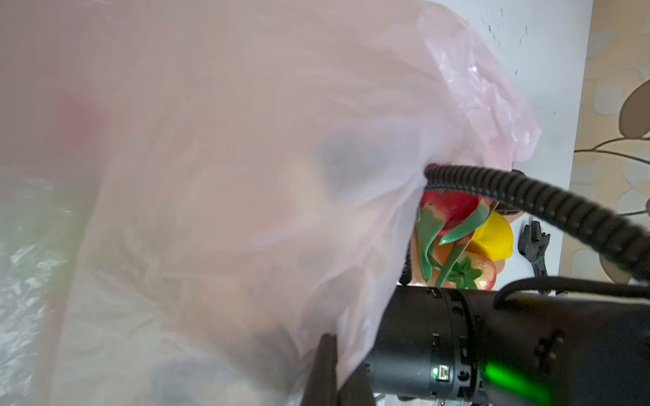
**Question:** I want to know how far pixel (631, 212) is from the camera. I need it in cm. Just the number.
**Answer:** 52.2

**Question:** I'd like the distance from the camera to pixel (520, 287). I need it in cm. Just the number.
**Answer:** 12.1

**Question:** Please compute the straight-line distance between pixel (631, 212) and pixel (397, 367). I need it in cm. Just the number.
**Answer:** 72.5

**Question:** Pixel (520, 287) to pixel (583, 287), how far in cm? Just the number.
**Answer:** 2.7

